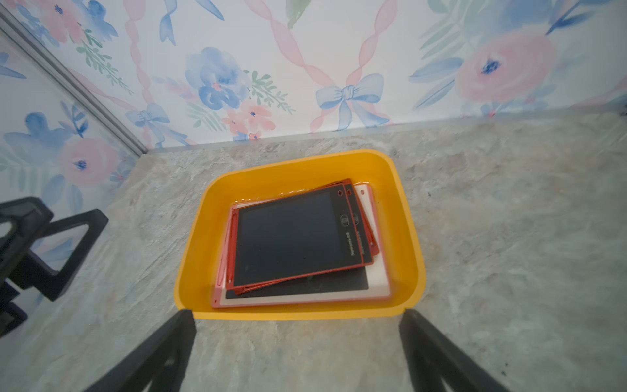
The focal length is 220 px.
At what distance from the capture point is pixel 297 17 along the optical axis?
36.9cm

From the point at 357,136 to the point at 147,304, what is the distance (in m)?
0.55

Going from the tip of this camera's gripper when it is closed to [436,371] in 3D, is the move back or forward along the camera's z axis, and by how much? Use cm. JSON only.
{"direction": "back", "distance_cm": 2.2}

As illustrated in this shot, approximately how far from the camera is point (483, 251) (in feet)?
1.08

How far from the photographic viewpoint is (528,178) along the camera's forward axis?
37.3 cm

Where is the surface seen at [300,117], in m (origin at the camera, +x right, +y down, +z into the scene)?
(-0.003, -0.171, 0.512)

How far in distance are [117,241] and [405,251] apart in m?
0.65

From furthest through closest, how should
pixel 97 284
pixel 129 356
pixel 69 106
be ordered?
pixel 69 106, pixel 97 284, pixel 129 356

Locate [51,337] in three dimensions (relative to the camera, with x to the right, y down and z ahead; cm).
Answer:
(-50.4, 26.6, 44.1)

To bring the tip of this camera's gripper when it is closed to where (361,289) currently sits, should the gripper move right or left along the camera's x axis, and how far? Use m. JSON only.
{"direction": "right", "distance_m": 0.089}

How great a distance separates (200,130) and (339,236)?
0.47 metres

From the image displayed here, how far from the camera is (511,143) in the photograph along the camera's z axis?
420 mm

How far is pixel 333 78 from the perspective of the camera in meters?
0.43

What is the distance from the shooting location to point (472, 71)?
38.2cm

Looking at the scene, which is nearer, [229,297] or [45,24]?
[229,297]

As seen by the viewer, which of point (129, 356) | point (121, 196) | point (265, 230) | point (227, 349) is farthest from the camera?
point (121, 196)

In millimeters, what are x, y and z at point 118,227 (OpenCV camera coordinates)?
(-478, 77, 573)

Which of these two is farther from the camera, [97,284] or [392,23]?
[97,284]

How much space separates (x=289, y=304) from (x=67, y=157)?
25.55 inches

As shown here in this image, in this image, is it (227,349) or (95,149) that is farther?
(95,149)

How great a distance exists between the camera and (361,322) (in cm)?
31.7

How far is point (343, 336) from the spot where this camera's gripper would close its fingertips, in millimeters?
264

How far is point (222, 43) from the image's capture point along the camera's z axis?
0.42 m

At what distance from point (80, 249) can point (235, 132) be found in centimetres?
44.5

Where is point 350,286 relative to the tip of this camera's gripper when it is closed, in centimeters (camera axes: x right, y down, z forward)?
(7.4, 7.8, 24.1)

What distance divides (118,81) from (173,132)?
152 millimetres

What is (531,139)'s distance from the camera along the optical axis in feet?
1.36
